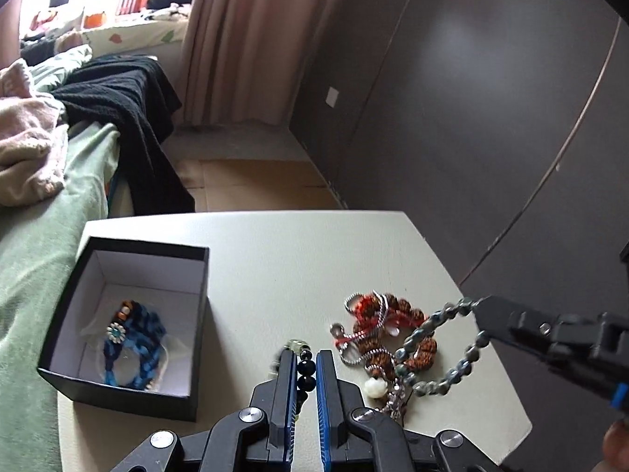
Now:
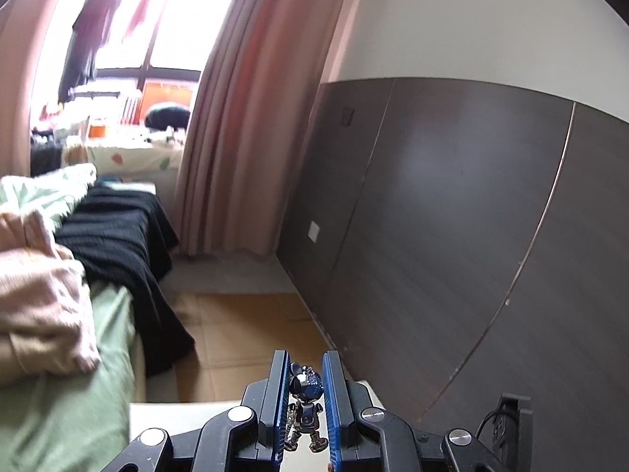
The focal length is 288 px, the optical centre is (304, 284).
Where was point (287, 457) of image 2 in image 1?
[300, 284]
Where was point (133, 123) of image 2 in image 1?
[133, 12]
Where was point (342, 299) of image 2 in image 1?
[362, 163]
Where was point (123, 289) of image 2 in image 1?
[108, 125]
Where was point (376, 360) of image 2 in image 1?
hidden
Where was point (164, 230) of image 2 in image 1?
[165, 91]
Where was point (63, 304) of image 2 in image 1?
[31, 132]
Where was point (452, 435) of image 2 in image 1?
on the gripper
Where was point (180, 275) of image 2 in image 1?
[183, 144]
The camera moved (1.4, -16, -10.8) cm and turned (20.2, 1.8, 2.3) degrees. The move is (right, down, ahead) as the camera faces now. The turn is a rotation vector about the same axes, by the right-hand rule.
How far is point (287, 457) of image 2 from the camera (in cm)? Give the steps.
Match in image 1: (300, 284)
Lens distortion: too large to triangulate
Depth by eye ≈ 37.1 cm
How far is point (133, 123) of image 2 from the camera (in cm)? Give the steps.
Match in image 1: (133, 12)
Lens distortion: too large to triangulate
Depth by eye ≈ 169.0 cm
